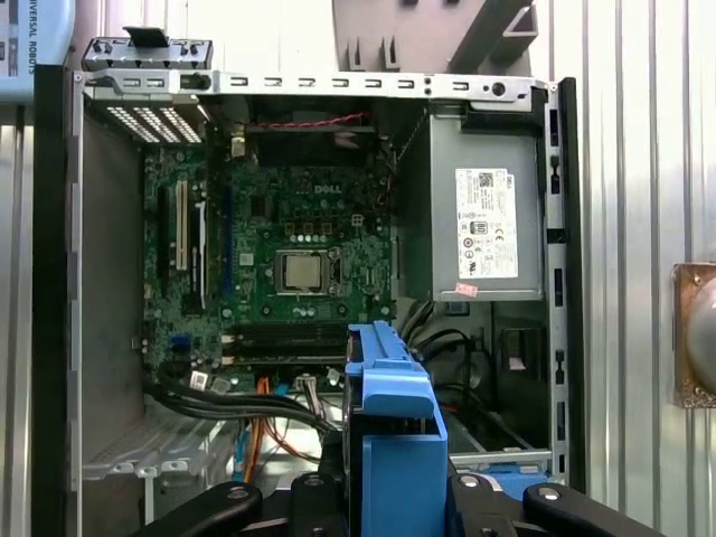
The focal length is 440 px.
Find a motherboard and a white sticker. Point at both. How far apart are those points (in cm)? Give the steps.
Motherboard: pixel (266, 257), depth ≈ 43.8 cm
White sticker: pixel (486, 189), depth ≈ 31.2 cm
Offset across the image ≈ 18.6 cm
Depth offset = 43.8 - 31.2 = 12.6 cm
Straight-line distance = sqrt(offset across the image^2 + depth offset^2) = sqrt(18.6^2 + 12.6^2) = 22.5 cm
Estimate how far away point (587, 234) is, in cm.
48.3
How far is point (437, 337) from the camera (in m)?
0.428
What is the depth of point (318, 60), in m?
0.467
